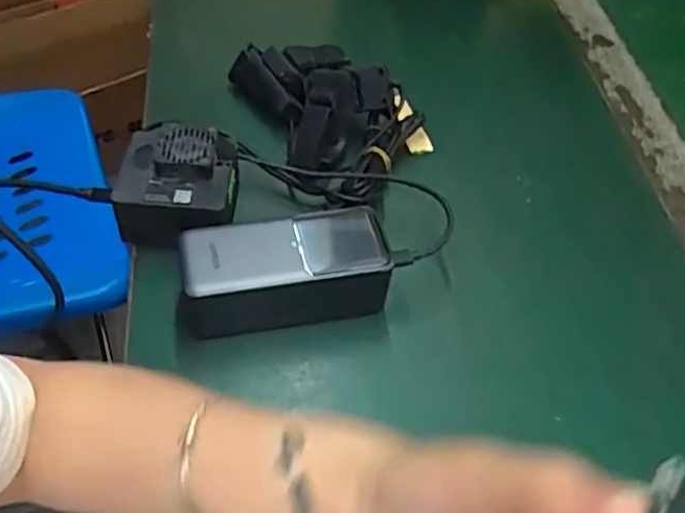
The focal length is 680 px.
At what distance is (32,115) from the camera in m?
0.986

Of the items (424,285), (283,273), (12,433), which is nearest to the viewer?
(12,433)

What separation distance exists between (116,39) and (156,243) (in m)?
0.950

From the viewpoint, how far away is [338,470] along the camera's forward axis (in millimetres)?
266

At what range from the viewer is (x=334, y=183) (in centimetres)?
51.1

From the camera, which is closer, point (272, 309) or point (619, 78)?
point (272, 309)

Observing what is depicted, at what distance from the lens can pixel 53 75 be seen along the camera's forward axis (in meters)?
1.351

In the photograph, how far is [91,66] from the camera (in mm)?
1328

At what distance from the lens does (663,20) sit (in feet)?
2.361

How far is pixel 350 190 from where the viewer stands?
0.493 metres

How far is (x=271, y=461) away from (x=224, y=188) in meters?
0.227

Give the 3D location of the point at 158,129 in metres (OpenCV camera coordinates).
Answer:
(-0.133, -0.091, 0.482)

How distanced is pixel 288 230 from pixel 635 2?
51.6cm

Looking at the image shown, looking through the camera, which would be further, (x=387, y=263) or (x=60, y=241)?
(x=60, y=241)

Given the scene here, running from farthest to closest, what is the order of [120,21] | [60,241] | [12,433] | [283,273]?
[120,21], [60,241], [283,273], [12,433]

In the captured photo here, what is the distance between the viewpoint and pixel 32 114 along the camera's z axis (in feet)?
3.224

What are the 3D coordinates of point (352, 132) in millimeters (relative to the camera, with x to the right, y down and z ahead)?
(7, -98, 544)

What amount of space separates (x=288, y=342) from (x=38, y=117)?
0.724 metres

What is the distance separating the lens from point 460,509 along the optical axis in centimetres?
21.0

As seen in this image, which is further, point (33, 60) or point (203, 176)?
point (33, 60)

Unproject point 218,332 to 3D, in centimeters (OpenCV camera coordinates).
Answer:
(-8.0, 4.9, 42.9)

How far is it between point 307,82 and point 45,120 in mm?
610

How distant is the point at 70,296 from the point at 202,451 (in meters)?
0.575
